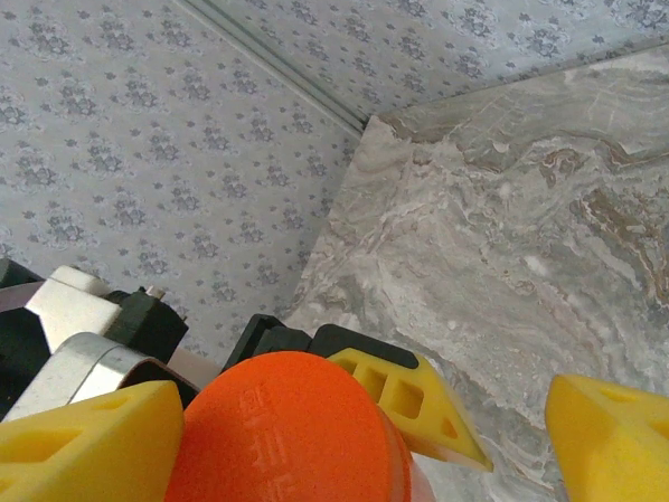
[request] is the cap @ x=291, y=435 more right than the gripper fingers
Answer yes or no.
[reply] no
